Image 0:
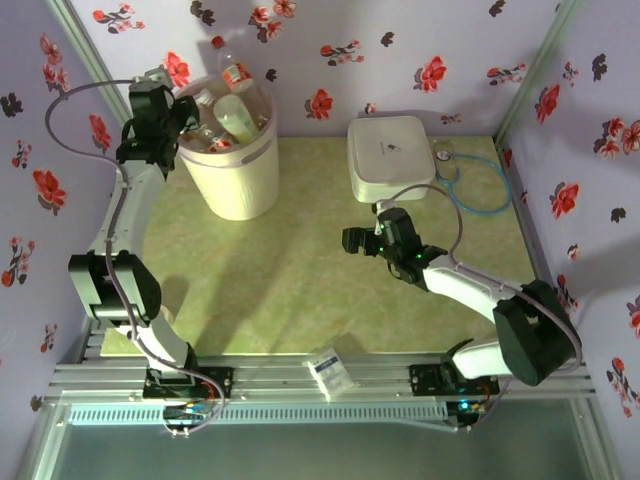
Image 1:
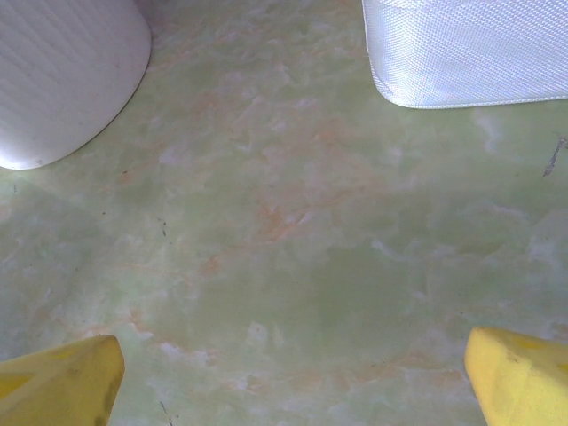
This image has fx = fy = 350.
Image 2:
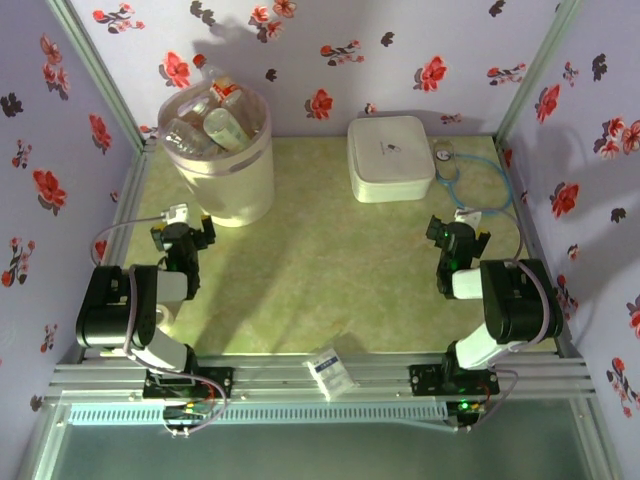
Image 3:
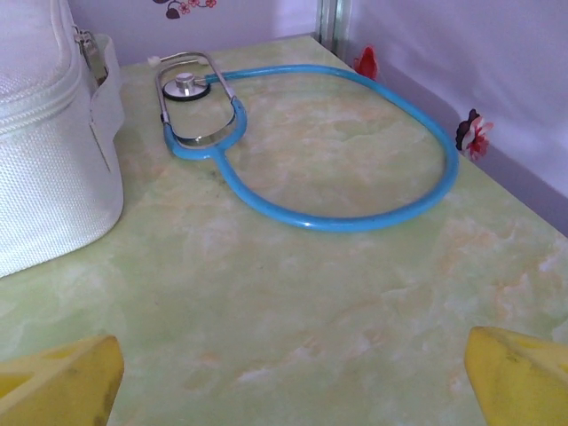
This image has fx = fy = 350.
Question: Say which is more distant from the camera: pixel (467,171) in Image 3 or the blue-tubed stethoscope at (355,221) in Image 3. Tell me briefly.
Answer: I think pixel (467,171) in Image 3.

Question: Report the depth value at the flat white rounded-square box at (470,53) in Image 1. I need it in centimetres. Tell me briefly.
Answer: Around 17.9 centimeters.

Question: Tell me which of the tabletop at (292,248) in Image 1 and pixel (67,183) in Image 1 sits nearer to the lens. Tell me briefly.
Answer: It looks like the tabletop at (292,248) in Image 1 is nearer.

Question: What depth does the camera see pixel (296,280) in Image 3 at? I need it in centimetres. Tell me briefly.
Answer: Around 19.1 centimeters.

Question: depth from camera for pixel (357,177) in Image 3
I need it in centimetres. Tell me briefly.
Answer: 25.0 centimeters, roughly.

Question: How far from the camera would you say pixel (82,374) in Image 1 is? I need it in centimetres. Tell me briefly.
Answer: 7.8 centimeters, roughly.

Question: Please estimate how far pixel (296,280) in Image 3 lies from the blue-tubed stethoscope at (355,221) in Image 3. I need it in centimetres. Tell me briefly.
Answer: Somewhere around 5.3 centimeters.

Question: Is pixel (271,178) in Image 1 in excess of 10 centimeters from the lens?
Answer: Yes.

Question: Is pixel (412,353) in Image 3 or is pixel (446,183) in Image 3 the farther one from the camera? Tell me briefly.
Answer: Probably pixel (446,183) in Image 3.

